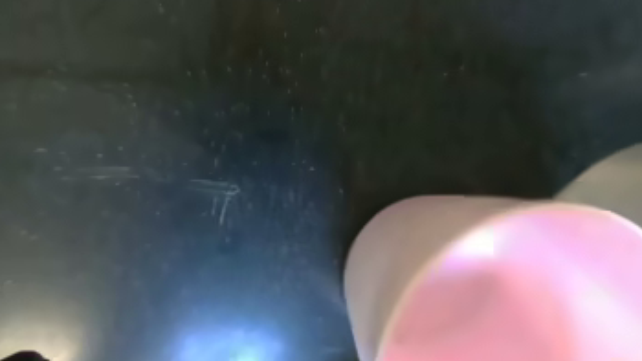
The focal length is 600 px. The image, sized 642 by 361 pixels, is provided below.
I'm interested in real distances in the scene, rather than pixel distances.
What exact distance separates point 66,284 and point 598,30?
19.7cm

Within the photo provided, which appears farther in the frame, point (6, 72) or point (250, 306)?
point (250, 306)

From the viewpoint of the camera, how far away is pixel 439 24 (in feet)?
0.650

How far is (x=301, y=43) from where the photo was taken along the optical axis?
19.0cm

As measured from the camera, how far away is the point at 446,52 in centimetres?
20.0

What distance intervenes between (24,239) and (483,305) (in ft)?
0.466

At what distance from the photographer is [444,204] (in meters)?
0.171

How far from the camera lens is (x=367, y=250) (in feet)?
0.577

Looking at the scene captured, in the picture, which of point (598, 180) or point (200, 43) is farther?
point (598, 180)

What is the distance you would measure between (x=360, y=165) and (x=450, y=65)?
0.146 feet

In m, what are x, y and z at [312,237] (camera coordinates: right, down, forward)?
(-0.003, 0.019, 0.198)

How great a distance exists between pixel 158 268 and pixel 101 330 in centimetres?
2.7

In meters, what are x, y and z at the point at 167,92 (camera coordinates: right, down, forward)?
(-0.047, -0.027, 0.183)

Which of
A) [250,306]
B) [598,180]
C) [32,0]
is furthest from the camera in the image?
[598,180]

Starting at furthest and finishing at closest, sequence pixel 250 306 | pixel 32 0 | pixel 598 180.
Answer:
1. pixel 598 180
2. pixel 250 306
3. pixel 32 0

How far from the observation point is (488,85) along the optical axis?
0.669ft

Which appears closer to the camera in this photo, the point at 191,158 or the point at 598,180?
the point at 191,158

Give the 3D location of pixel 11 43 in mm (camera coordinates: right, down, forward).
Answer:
(-90, -40, 173)

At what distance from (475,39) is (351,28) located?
43 mm

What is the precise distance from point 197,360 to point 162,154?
0.069 m

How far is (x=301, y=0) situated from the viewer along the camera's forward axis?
0.188m

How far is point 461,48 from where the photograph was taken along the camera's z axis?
0.658 ft

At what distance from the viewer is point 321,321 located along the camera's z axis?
202 mm
